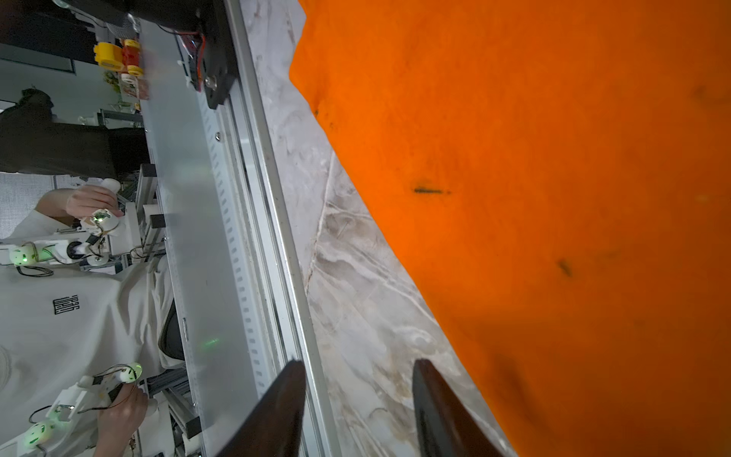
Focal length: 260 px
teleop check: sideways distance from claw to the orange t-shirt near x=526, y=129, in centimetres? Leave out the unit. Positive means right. 4.7
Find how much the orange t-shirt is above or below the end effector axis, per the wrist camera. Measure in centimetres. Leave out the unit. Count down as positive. -7.9
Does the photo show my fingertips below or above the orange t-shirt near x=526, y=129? below
